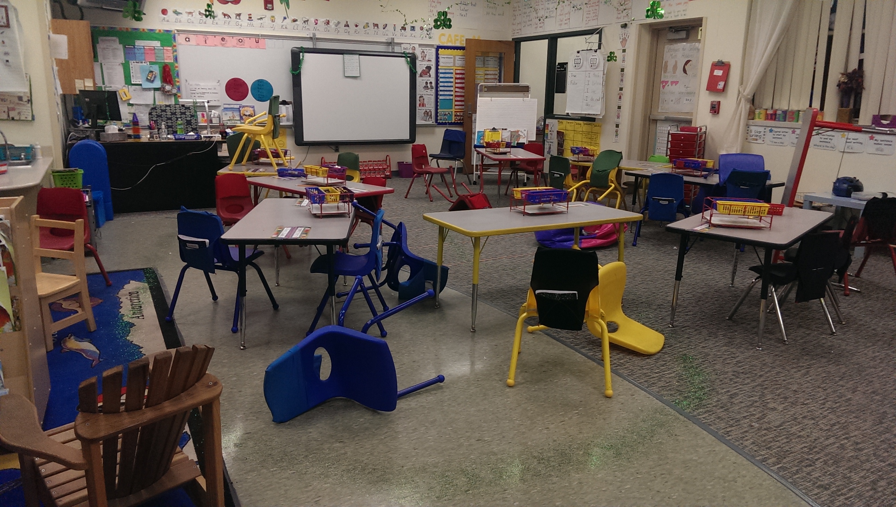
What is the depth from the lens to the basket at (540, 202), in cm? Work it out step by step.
Edges: (510, 200), (569, 200)
Physical size parallel to the image plane ≈ 36.9 cm
Size in the image = 569 - 510 = 59 px
Focal length ≈ 670 px
Depth = focal length * physical size / size in the image = 670 * 36.9 / 59 = 419.0 cm
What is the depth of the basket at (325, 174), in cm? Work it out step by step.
Edges: (306, 174), (346, 175)
Physical size parallel to the image plane ≈ 31.2 cm
Size in the image = sqrt((346 - 306)^2 + (175 - 174)^2) = 40 px
Depth = focal length * physical size / size in the image = 670 * 31.2 / 40 = 522.6 cm
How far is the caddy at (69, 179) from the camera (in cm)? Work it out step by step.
Edges: (52, 177), (82, 178)
Physical size parallel to the image plane ≈ 24.1 cm
Size in the image = sqrt((82 - 52)^2 + (178 - 177)^2) = 30 px
Depth = focal length * physical size / size in the image = 670 * 24.1 / 30 = 538.2 cm
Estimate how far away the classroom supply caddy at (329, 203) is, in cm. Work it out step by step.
Edges: (307, 198), (353, 198)
Physical size parallel to the image plane ≈ 27.8 cm
Size in the image = 353 - 307 = 46 px
Depth = focal length * physical size / size in the image = 670 * 27.8 / 46 = 404.9 cm
